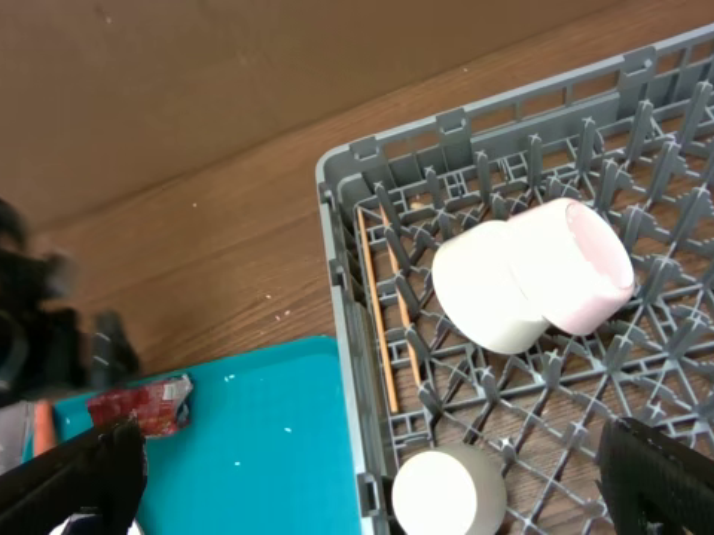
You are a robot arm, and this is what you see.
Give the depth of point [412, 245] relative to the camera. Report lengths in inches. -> 21.5
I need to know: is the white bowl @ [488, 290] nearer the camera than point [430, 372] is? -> Yes
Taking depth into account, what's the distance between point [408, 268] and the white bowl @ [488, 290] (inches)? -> 5.8
